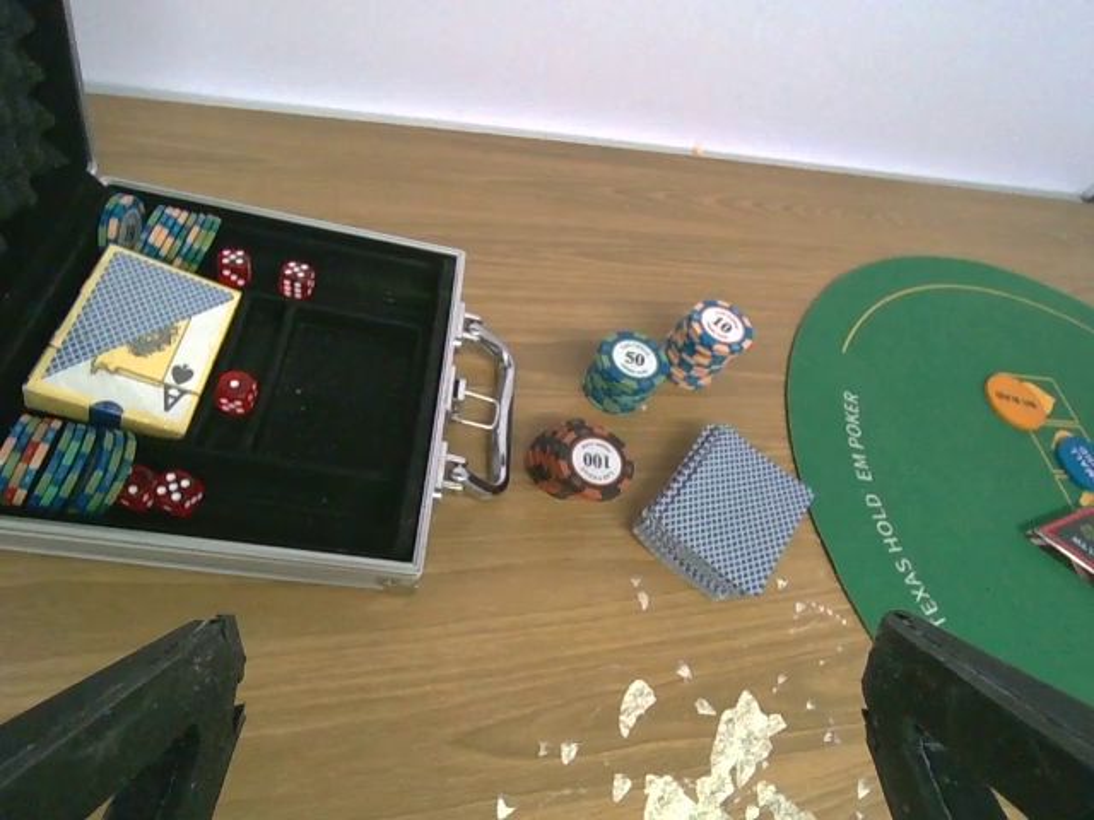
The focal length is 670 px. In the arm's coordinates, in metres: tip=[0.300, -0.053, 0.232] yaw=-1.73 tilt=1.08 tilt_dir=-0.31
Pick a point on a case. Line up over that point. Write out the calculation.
Case: at (325, 482)
Where the gripper would land: (408, 808)
Gap right in the image ≈ -0.056 m
Gap up in the image ≈ 0.134 m
Image right, in the arm's axes = (cos(yaw), sin(yaw)) = (cos(-1.73), sin(-1.73)) = (-0.159, -0.987)
Image up, in the arm's axes = (-sin(yaw), cos(yaw)) = (0.987, -0.159)
Move = gap right * image right + gap up * image up = -0.056 * (-0.159, -0.987) + 0.134 * (0.987, -0.159) = (0.141, 0.034) m
New position = tip + move = (0.300, -0.053) + (0.141, 0.034) = (0.441, -0.019) m
Distance to move = sqrt(0.141^2 + 0.034^2) = 0.145 m
Lined up before moving (within 0.02 m)? 0.145 >= 0.02, so no
